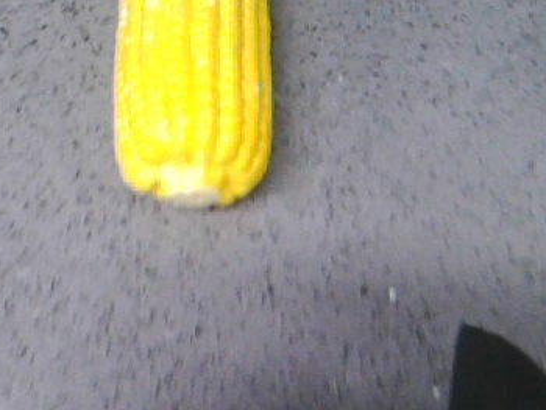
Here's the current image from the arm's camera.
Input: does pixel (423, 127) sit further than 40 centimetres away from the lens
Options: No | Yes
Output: No
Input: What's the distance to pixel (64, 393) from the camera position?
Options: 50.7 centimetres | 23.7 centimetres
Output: 23.7 centimetres
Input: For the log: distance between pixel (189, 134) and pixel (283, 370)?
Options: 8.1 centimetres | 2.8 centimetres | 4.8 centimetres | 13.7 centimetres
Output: 8.1 centimetres
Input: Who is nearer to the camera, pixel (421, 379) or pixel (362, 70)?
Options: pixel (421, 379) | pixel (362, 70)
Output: pixel (421, 379)
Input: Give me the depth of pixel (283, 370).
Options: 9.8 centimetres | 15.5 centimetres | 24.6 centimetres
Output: 24.6 centimetres
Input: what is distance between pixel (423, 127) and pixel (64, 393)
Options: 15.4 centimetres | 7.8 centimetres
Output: 15.4 centimetres
